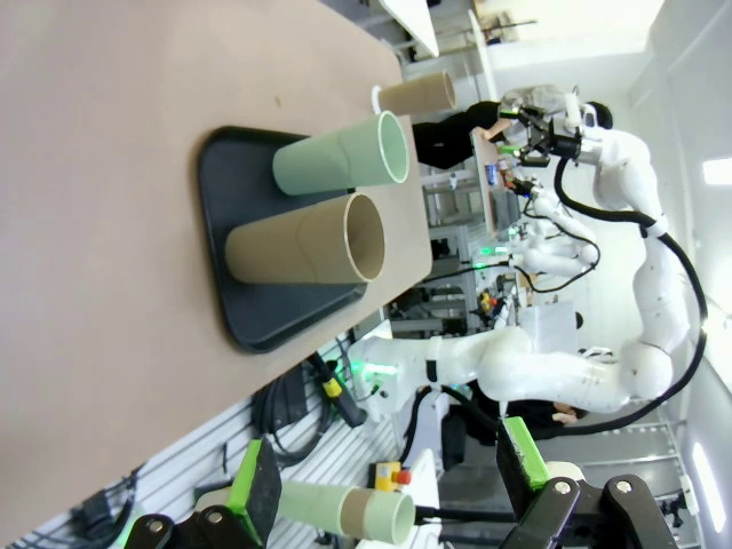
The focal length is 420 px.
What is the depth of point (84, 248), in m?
0.287
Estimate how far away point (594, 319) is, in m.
4.504
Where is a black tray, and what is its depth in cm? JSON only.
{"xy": [240, 191], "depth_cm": 46.3}
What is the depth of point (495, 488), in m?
3.701
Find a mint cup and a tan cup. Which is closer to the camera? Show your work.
Mint cup: at (367, 153), depth ≈ 44.3 cm
Tan cup: at (324, 243), depth ≈ 36.1 cm
Comparison: 36.1 < 44.3
Answer: tan cup
